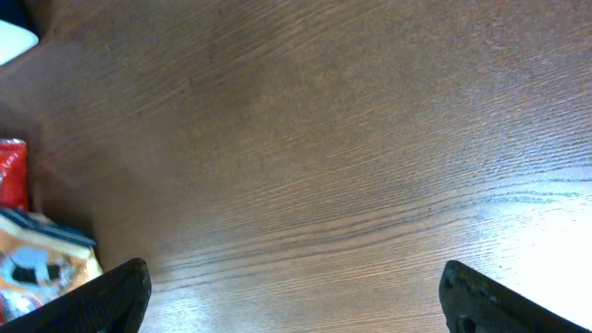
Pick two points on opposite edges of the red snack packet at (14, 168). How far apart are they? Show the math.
Real size ≈ 7.5 cm
Opposite edges: (14, 140), (14, 207)
Size in pixels = 207 - 140 = 67 px
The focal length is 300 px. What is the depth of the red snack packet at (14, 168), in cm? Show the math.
Distance = focal length × real size / size in pixels = 300 × 7.5 / 67 = 33.6 cm
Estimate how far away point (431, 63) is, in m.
0.209
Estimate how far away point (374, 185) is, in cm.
23.7
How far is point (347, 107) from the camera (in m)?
0.230
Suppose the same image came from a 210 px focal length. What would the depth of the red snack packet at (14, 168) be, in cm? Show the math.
Distance = focal length × real size / size in pixels = 210 × 7.5 / 67 = 23.5 cm
